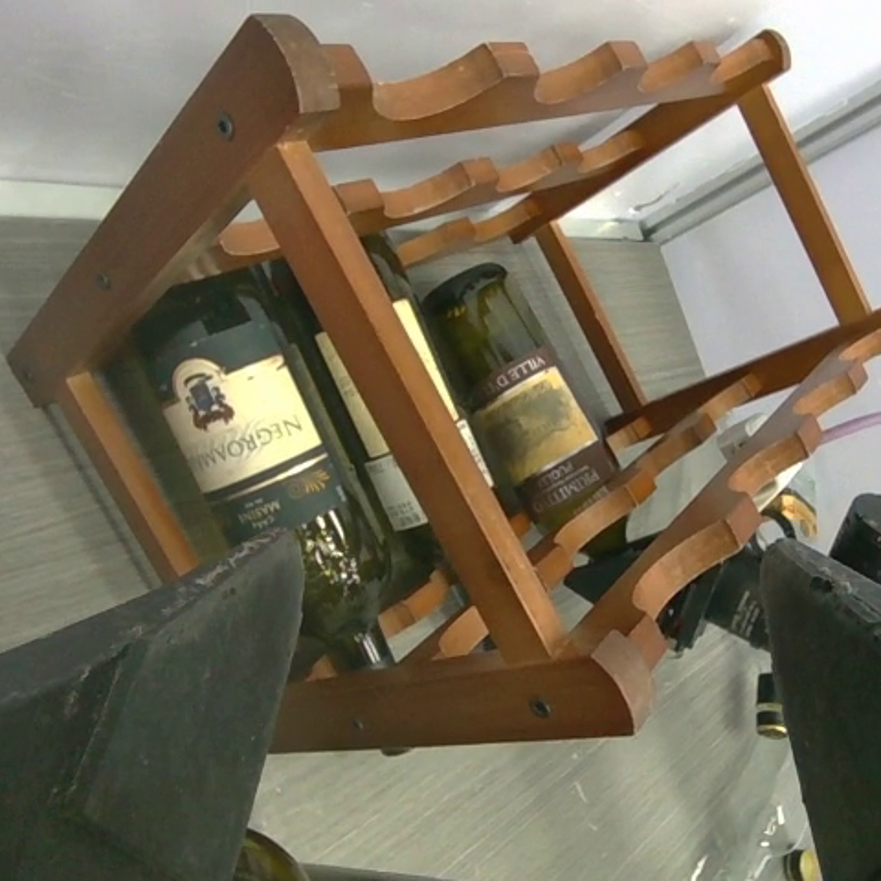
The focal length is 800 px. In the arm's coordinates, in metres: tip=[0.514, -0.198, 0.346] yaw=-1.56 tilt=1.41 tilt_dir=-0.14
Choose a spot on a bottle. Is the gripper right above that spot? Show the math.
Bottle: at (241, 402)
Going straight down, the gripper lands at: (48, 722)
Offset right in the picture ≈ 0.025 m
Offset up in the picture ≈ 0.140 m
Picture right, in the arm's axes = (cos(yaw), sin(yaw)) = (cos(-1.56), sin(-1.56)) = (0.011, -1.000)
Picture up, in the arm's axes = (-sin(yaw), cos(yaw)) = (1.000, 0.011)
Move = offset right × picture right + offset up × picture up = 0.025 × (0.011, -1.000) + 0.140 × (1.000, 0.011) = (0.140, -0.023) m
Target = tip + move = (0.514, -0.198) + (0.140, -0.023) = (0.654, -0.221) m
Length of the move = √(0.140² + (-0.023)²) = 0.142 m
Lined up (within 0.02 m)? 0.142 ≥ 0.02, so no
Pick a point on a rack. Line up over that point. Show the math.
Rack: at (290, 101)
Going straight down, the gripper lands at: (48, 722)
Offset right in the picture ≈ -0.043 m (measured in the arm's xy plane; from this camera angle, the point appears right of the landing spot)
Offset up in the picture ≈ 0.130 m
Picture right, in the arm's axes = (cos(yaw), sin(yaw)) = (cos(-1.56), sin(-1.56)) = (0.011, -1.000)
Picture up, in the arm's axes = (-sin(yaw), cos(yaw)) = (1.000, 0.011)
Move = offset right × picture right + offset up × picture up = -0.043 × (0.011, -1.000) + 0.130 × (1.000, 0.011) = (0.130, 0.044) m
Target = tip + move = (0.514, -0.198) + (0.130, 0.044) = (0.644, -0.154) m
Length of the move = √(0.130² + 0.044²) = 0.137 m
Lined up already (within 0.02 m)? 0.137 ≥ 0.02, so no
